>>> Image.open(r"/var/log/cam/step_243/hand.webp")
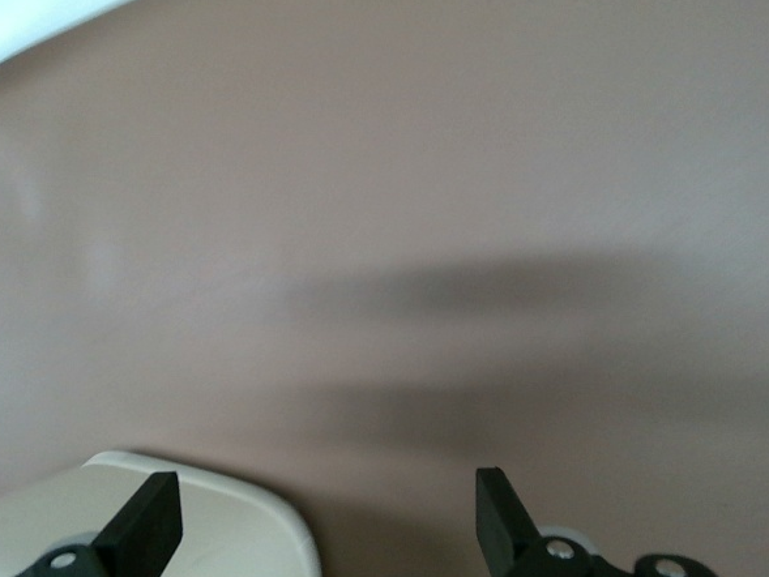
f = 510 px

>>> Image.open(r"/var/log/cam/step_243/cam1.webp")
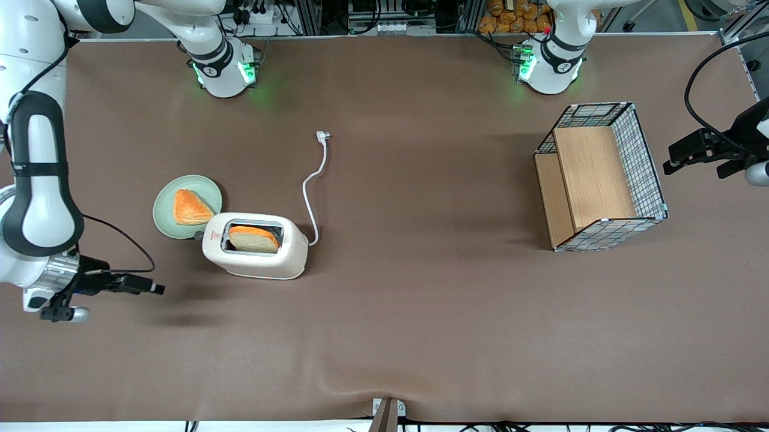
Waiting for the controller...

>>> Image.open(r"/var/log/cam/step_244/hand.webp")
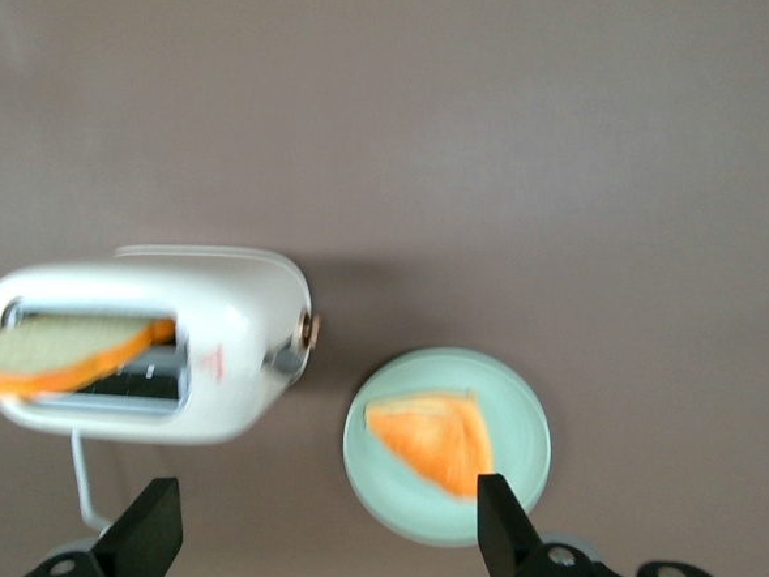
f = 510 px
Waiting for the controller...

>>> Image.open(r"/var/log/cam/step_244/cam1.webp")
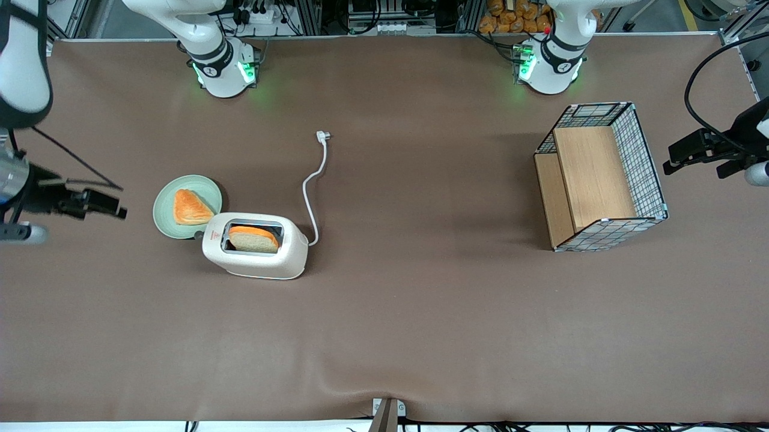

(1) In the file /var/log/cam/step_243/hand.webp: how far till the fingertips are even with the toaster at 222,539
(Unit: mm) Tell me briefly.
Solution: Around 124 millimeters to go.
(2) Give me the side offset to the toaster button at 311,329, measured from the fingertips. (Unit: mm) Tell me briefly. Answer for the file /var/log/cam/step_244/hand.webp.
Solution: Looks like 41 millimeters left.
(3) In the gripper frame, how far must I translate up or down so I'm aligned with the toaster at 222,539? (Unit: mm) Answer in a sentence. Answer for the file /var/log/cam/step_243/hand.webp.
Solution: Go 104 millimeters down.
